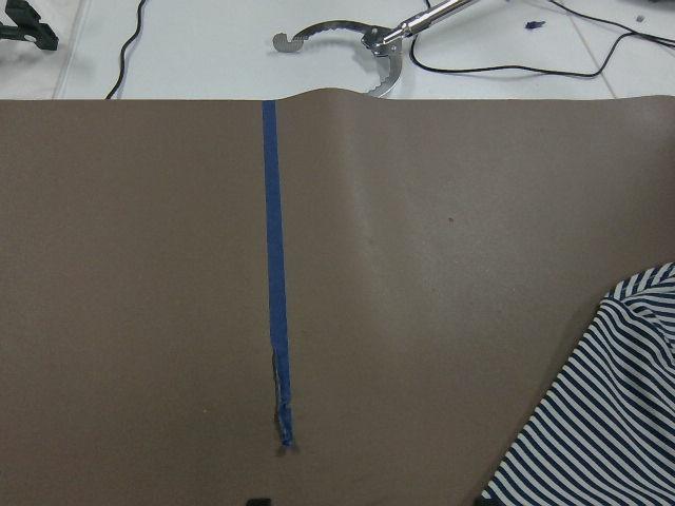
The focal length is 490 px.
(1) Is the separation between the spot at pixel column 284, row 435 and the camera under 50 centimeters? Return a boolean.
Solution: true
(2) Estimate the real-world distance between the spot at pixel column 550, row 367 and the spot at pixel column 409, row 378. Answer in cm. Reply in plain English.
Solution: ~8.5 centimeters
(3) Give an estimate of the distance between the spot at pixel column 225, row 137 and the spot at pixel column 228, row 70. Answer in cm. Reply in plain English.
Solution: It comes to 22.6 centimeters.
(4) In three-dimensional space, how far apart are the spot at pixel column 394, row 401 and the spot at pixel column 232, row 411, in cm? Reply in plain English.
Solution: Looks like 8.8 centimeters.
(5) depth of the spot at pixel column 394, row 401
Answer in cm. Reply in plain English.
Solution: About 27.0 centimeters from the camera.
(6) Which one's further back, the spot at pixel column 225, row 137 or the spot at pixel column 409, row 378? Reply in plain English.
Solution: Probably the spot at pixel column 225, row 137.
(7) Depth estimate for the spot at pixel column 550, row 367, please. Answer in cm. Reply in plain English.
Solution: Roughly 28.9 centimeters from the viewpoint.
(8) the depth at the spot at pixel column 228, row 70, in cm? Reply in plain English.
Solution: That's 54.3 centimeters.
